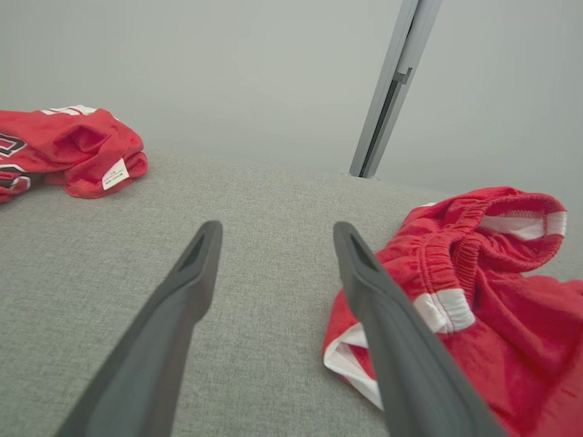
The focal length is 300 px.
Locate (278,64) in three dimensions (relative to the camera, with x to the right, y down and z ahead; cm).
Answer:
(-2.7, -32.3, 60.9)

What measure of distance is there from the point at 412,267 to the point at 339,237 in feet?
0.32

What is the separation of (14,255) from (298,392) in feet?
0.74

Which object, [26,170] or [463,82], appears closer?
[26,170]

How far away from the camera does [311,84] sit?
0.63 meters

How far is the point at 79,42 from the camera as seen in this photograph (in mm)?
578

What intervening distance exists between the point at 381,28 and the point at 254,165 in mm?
416

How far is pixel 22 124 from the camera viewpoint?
272mm

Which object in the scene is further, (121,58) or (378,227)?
(121,58)

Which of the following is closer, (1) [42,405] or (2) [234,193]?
(1) [42,405]

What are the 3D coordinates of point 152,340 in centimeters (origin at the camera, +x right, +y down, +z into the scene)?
(-3.0, 2.7, 6.5)

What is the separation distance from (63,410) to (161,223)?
153 millimetres

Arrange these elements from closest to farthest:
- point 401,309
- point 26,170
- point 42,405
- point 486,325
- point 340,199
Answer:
point 401,309
point 42,405
point 486,325
point 26,170
point 340,199

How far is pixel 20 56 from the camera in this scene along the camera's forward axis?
588mm

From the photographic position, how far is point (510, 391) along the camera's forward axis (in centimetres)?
15.7

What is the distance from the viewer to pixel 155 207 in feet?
0.93

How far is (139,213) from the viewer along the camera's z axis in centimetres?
27.2

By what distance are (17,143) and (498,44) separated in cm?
81.2

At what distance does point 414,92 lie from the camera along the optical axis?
25.57 inches

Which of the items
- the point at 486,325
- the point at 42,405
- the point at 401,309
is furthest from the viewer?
the point at 486,325

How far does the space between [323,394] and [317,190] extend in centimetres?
24.5

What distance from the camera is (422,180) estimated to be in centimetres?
77.2

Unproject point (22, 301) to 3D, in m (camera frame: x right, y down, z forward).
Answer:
(-0.174, 0.054, 0.185)
